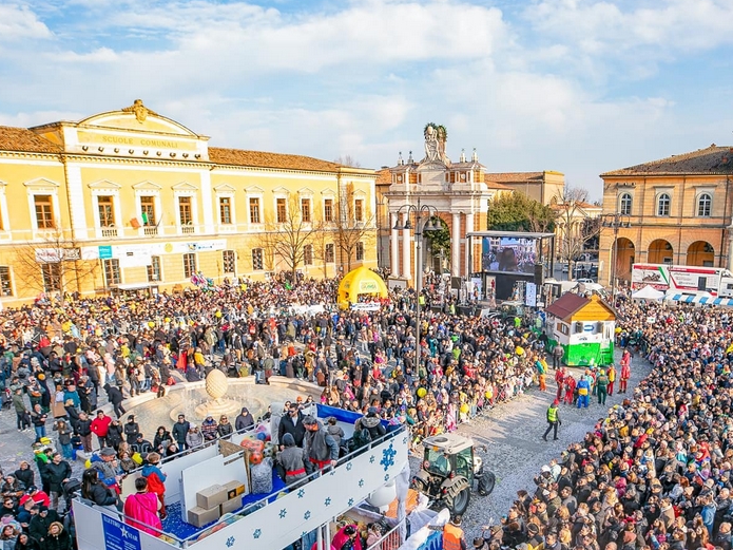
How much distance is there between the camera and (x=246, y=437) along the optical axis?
33.1ft

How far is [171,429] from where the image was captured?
16.4 m

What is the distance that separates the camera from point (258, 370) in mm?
20713

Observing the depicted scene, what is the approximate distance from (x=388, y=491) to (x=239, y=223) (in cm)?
3378

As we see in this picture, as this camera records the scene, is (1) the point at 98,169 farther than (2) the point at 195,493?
Yes

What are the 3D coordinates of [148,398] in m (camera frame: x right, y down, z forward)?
(-6.25, 3.69, 18.15)

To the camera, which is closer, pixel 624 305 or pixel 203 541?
pixel 203 541

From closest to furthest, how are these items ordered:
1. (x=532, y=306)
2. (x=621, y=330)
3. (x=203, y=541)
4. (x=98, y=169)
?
(x=203, y=541) → (x=621, y=330) → (x=532, y=306) → (x=98, y=169)

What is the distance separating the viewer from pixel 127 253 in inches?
1401

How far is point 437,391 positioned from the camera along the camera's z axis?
1652 cm

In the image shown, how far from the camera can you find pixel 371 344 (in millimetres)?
22646

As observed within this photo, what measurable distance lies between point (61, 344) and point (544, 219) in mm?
45470

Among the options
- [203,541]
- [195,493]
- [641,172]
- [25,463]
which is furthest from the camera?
[641,172]

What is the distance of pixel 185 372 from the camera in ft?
64.9

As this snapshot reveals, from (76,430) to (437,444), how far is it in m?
9.04

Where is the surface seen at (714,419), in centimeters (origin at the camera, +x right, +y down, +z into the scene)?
(811, 336, 1242)

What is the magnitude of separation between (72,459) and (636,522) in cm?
1270

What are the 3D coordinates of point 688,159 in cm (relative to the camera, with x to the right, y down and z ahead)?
(2370, -849, 4099)

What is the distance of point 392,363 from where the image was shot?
21.6 m

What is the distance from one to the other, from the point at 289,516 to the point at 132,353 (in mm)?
14990

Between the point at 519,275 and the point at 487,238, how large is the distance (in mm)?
2941

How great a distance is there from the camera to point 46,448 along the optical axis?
12.7 meters

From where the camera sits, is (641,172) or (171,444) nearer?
(171,444)
